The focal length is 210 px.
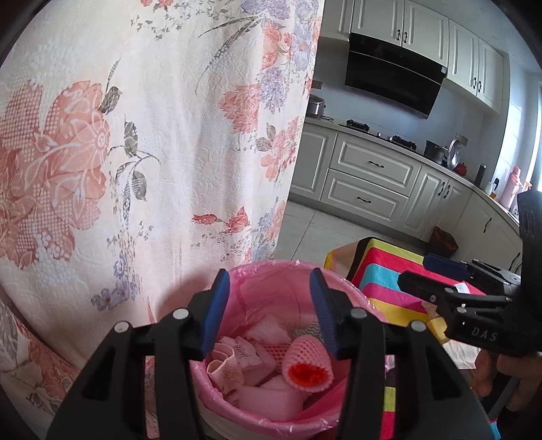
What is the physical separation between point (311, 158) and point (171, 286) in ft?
5.380

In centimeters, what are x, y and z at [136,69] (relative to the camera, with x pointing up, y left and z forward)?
(11.7, 10.1, 10.2)

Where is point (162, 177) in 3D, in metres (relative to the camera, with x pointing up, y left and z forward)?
(0.045, 0.105, 0.182)

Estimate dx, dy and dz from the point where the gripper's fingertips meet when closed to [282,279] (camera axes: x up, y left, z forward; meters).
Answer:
(-0.054, -0.020, 0.187)

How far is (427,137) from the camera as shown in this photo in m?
1.541

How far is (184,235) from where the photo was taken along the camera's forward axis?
0.801 ft

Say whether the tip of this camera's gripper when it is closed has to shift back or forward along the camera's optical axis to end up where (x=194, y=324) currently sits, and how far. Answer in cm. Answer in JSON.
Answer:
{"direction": "back", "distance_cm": 5.4}

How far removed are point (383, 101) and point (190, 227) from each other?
219.1 centimetres

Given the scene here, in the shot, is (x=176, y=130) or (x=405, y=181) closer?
(x=176, y=130)

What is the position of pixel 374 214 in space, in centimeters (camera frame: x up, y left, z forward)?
(7.3, -92.3, 167.4)

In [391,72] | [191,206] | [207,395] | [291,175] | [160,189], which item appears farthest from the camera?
[391,72]

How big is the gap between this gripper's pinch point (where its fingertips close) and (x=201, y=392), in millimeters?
141

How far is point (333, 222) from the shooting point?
5.870ft

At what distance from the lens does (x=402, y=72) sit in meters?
1.199

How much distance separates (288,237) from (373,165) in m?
0.909

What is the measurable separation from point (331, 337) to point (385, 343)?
0.076 ft

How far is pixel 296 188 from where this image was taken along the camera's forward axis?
6.146 ft

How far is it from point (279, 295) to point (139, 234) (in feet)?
0.804

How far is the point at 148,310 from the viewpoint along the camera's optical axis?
0.165 metres

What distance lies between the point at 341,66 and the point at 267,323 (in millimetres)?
2279

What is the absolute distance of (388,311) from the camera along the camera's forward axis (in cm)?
33.0

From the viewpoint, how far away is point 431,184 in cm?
133.1

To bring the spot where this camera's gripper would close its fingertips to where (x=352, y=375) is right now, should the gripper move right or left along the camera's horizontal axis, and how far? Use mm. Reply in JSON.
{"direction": "right", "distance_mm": 27}

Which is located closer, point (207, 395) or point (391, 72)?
point (207, 395)

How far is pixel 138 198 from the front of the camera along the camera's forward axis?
16.4 cm

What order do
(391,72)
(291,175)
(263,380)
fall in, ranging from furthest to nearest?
(391,72) → (291,175) → (263,380)

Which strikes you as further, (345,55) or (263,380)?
(345,55)
